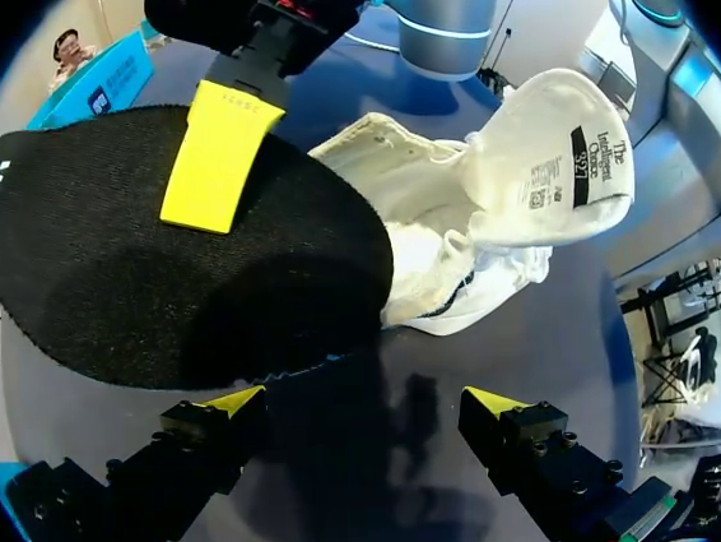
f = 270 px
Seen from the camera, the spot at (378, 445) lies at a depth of 15.6cm.
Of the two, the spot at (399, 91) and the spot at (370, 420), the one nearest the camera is the spot at (370, 420).
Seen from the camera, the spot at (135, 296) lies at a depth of 4.9cm.
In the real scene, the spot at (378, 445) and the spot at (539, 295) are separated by 19.2cm, point to point.
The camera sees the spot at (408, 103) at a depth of 29.9cm.
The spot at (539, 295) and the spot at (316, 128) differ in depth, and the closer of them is the spot at (539, 295).
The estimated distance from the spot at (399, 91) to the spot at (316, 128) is 14.6cm.
